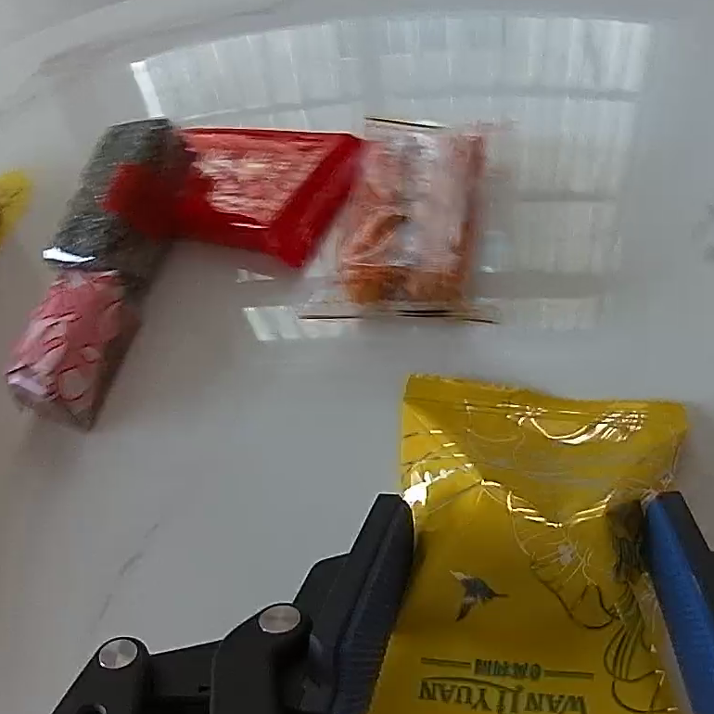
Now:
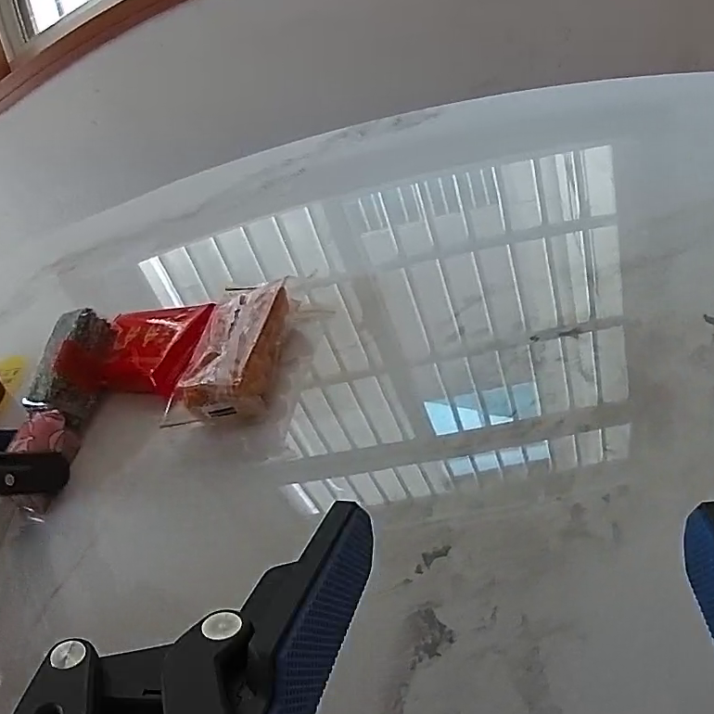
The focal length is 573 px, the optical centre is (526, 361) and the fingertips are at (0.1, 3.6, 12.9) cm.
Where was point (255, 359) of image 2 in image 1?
[462, 234]
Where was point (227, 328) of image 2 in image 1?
[413, 182]
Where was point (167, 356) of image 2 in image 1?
[289, 202]
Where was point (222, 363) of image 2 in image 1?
[420, 236]
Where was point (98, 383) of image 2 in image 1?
[167, 228]
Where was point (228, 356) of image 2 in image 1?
[429, 226]
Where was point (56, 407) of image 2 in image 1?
[110, 266]
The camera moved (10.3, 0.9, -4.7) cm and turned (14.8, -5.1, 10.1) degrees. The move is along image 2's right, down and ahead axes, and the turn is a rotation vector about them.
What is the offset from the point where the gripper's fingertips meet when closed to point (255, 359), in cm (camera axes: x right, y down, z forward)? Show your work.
Match in image 1: (462, 234)
Lens distortion: too large to triangulate
Depth by eye ≈ 21.5 cm
Right of the camera ≈ -11.0 cm
Down from the camera ≈ -0.1 cm
From the fingertips = (right, down, depth) - fingertips = (-11.0, -0.1, 21.5) - (0.1, 3.6, 12.9) = (-11.1, -3.7, 8.6) cm
Between the fingers? no
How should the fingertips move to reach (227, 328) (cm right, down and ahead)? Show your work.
Match in image 1: (413, 182)
Lens distortion: too large to triangulate
Depth by eye ≈ 22.5 cm
Right of the camera ≈ -13.0 cm
Down from the camera ≈ -1.4 cm
From the fingertips = (right, down, depth) - fingertips = (-13.0, -1.4, 22.5) - (0.1, 3.6, 12.9) = (-13.1, -5.0, 9.6) cm
Between the fingers? no
